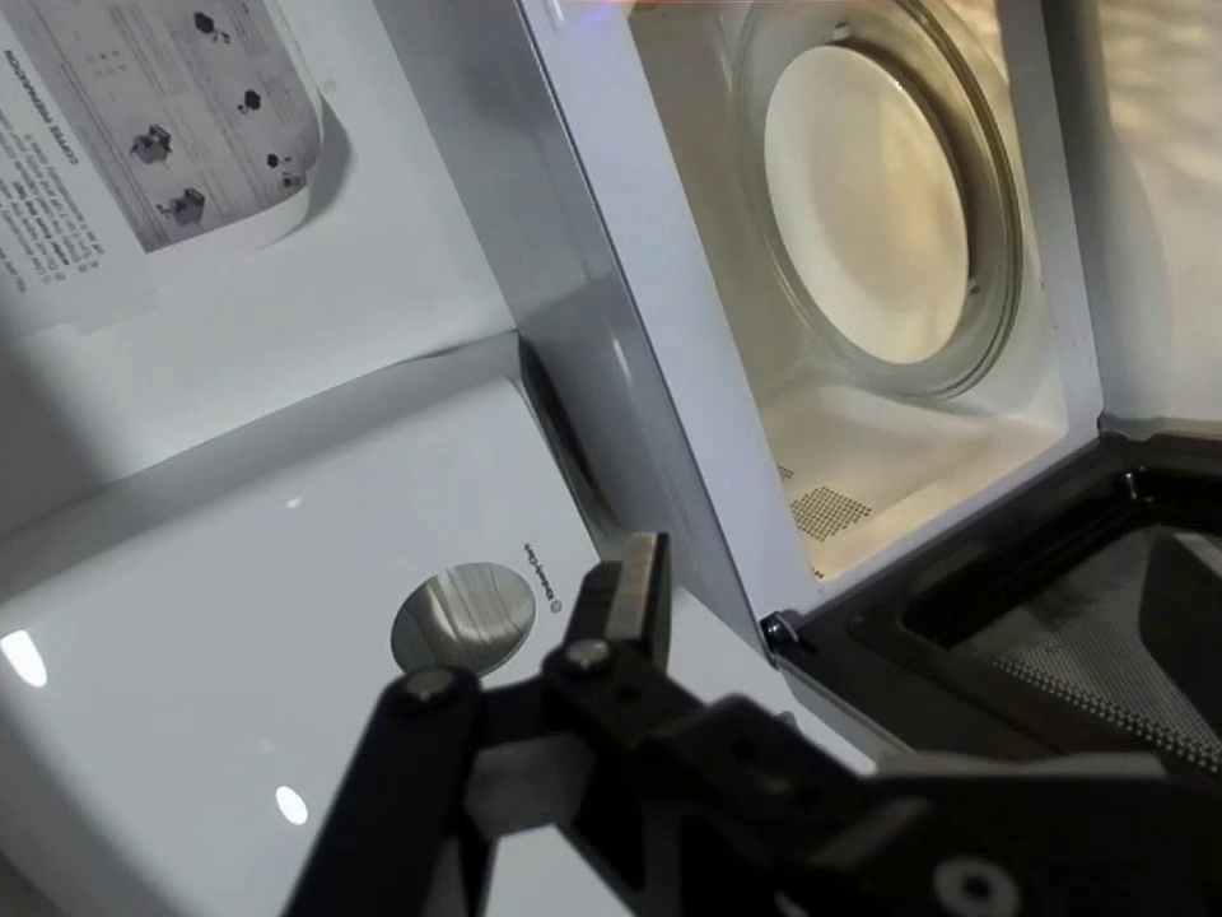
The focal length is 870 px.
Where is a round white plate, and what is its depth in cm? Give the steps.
Location: (864, 205)
Endpoints: (809, 49), (922, 359)
Size in pixels = sqrt((922 - 809)^2 + (359 - 49)^2) = 330 px
True size: about 19.2 cm
Distance = focal length * true size / size in pixels = 870 * 19.2 / 330 = 50.6 cm
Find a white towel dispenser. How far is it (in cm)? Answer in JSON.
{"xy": [247, 536], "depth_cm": 45.5}
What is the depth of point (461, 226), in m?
0.568
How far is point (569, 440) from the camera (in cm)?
59.1
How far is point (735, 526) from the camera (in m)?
0.393
